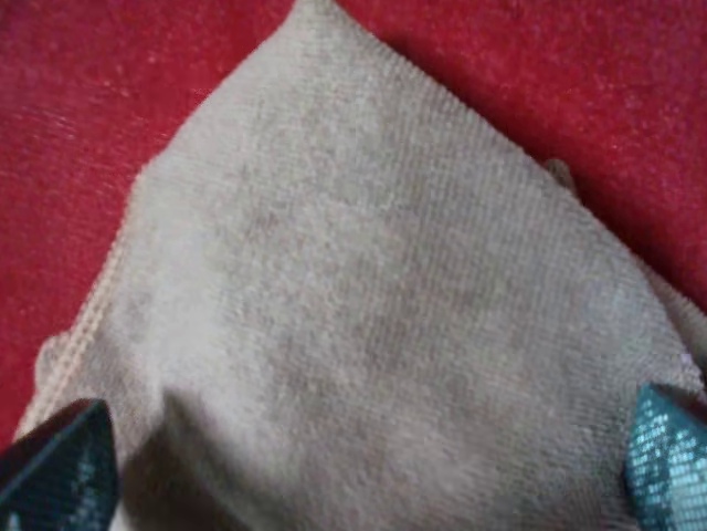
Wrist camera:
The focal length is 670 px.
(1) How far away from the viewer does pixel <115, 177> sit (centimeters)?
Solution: Estimated at 17.6 centimetres.
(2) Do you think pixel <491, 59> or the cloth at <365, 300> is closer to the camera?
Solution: The cloth at <365, 300>, by the look of it.
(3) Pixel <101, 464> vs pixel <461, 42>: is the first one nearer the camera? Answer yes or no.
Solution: Yes
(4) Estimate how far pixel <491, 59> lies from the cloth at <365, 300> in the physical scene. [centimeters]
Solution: roughly 6.7 centimetres
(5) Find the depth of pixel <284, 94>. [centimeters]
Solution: 12.5 centimetres.
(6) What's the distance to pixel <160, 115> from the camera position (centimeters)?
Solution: Around 16.8 centimetres.
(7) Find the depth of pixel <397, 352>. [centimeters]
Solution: It's 11.9 centimetres away.
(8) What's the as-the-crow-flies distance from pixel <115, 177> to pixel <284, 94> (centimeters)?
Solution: About 7.1 centimetres, straight-line.
